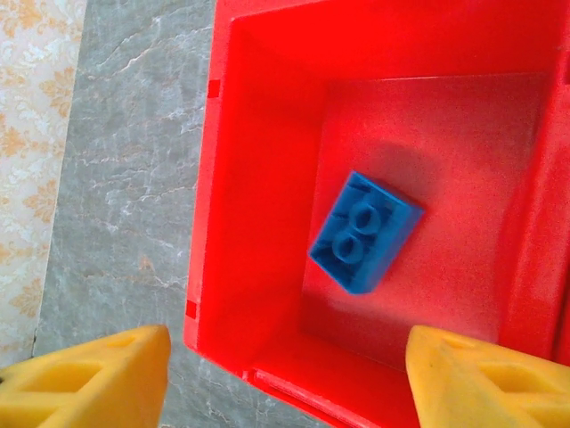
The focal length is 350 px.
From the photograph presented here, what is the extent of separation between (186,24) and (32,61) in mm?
250

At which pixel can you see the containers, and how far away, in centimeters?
[258, 178], 15.6 centimeters

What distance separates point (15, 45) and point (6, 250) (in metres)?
0.241

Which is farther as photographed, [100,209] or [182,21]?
[100,209]

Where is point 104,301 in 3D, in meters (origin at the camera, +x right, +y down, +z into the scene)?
(-0.174, 0.086, 0.328)

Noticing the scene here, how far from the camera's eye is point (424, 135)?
164 millimetres

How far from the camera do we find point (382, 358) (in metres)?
0.177

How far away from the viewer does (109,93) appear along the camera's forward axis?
319 mm

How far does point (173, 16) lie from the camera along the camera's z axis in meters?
0.268

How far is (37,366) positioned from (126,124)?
0.900 feet

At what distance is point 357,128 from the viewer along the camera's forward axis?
0.182 m

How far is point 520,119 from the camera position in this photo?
14.2 cm

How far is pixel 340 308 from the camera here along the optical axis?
0.189m

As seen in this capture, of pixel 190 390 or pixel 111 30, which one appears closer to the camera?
pixel 190 390

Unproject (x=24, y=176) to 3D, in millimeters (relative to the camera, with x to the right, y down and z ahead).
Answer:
(-321, -42, 419)

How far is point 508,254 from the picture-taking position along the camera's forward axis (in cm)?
14.5

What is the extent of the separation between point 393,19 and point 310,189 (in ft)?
0.322

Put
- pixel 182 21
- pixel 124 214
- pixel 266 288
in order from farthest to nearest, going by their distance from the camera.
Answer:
pixel 124 214 > pixel 182 21 > pixel 266 288
